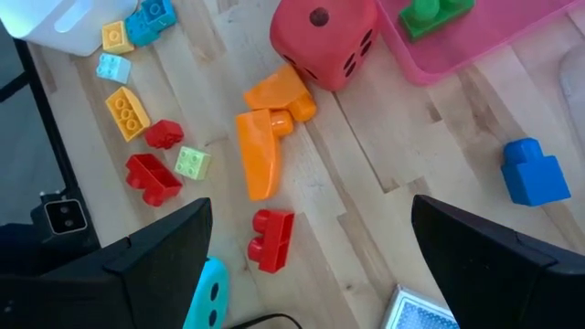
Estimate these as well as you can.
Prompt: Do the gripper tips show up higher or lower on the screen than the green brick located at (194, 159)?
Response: Lower.

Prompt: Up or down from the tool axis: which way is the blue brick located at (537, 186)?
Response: Down.

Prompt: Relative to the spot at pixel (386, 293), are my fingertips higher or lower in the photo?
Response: Higher.

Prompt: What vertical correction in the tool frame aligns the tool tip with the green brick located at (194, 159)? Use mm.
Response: 62 mm down.

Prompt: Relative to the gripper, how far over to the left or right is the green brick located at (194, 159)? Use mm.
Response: 126 mm left.

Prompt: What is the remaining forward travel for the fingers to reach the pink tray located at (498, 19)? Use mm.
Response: Roughly 233 mm.

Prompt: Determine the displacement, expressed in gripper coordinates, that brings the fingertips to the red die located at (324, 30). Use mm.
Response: 17 mm right / 74 mm up / 187 mm forward.

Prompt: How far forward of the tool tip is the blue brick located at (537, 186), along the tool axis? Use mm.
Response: Roughly 138 mm.

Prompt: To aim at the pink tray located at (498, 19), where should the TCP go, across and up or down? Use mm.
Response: 197 mm right / 88 mm up.

